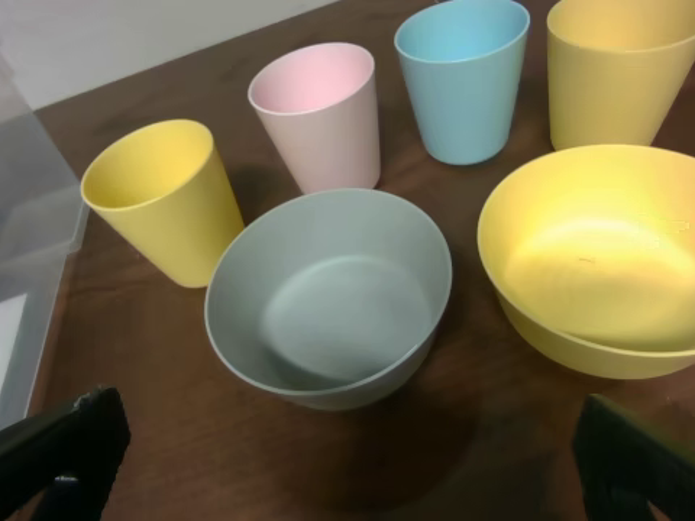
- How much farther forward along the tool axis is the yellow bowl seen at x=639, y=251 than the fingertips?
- Around 15.2 cm to go.
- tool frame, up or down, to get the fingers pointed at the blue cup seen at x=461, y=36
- To aim directly at the blue cup seen at x=461, y=36, the end effector must shift, in its own frame, up.
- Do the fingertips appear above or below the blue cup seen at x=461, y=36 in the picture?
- In the picture, the fingertips are below the blue cup seen at x=461, y=36.
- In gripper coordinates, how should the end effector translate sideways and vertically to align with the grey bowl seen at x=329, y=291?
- To line the gripper up with the grey bowl seen at x=329, y=291 in its own frame, it should move 0.9 cm to the left and 6.0 cm down.
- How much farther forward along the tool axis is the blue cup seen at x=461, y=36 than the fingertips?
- Around 26.1 cm to go.
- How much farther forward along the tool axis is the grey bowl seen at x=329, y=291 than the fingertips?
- Around 16.9 cm to go.
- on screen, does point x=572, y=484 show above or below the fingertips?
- In the picture, point x=572, y=484 is below the fingertips.
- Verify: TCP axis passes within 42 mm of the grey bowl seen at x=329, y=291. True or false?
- False.
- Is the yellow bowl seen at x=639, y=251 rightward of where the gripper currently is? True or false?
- True.
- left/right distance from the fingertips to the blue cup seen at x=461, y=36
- I'd say 7.4 cm to the right.
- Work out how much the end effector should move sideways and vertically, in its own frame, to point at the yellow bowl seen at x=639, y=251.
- Move the gripper 15.3 cm to the right and 2.6 cm down.
